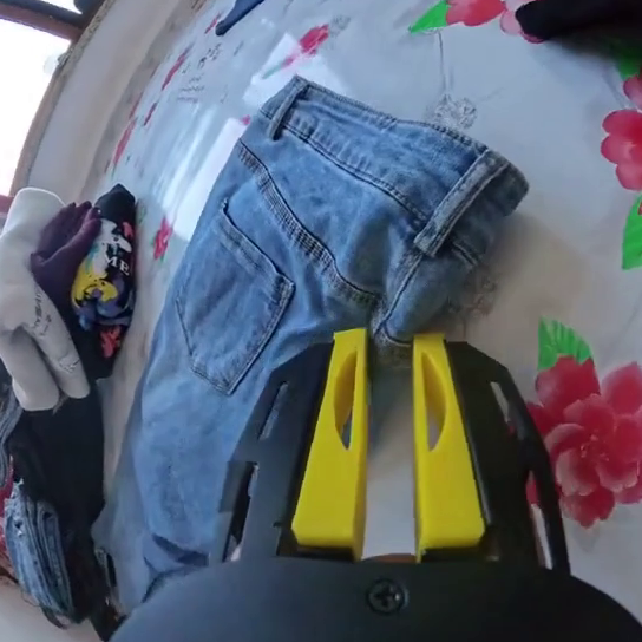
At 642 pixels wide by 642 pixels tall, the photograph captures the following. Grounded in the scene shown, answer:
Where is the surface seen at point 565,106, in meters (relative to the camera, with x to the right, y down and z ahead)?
(0.130, -0.123, 0.128)

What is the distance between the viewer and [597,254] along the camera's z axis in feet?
0.379

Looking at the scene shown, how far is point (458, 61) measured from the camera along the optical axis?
0.586ft

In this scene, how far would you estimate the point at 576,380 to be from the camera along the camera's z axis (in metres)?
0.117

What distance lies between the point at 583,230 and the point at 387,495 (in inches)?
6.91

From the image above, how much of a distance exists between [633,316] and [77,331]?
686 mm

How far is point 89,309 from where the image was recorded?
475 mm

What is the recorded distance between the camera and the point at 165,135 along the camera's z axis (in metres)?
0.614

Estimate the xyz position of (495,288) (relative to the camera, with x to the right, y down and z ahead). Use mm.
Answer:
(86, -17, 149)

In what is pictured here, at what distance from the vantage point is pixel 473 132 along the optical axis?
0.545 feet

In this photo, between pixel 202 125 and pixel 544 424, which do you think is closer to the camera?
pixel 544 424

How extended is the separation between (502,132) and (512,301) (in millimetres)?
101

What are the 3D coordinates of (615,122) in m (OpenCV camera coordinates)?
(0.148, -0.109, 0.109)

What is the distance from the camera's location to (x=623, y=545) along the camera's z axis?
3.28 inches

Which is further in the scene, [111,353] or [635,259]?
[111,353]

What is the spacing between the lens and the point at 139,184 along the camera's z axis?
0.664 metres

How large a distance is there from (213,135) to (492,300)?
1.469ft

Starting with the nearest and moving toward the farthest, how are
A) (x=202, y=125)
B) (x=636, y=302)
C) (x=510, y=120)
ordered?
1. (x=636, y=302)
2. (x=510, y=120)
3. (x=202, y=125)

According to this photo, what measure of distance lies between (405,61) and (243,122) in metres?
0.226

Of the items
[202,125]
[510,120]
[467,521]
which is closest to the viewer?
[467,521]

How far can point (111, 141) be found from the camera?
1.213 m

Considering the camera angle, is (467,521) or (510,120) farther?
(510,120)

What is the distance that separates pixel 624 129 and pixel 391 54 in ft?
0.642
